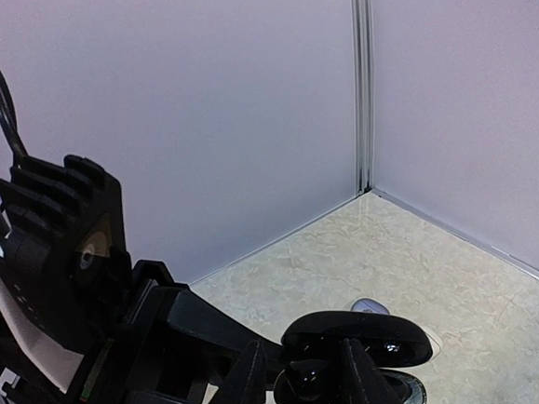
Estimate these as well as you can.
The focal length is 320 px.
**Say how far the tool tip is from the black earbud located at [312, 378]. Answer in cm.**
0.9 centimeters.

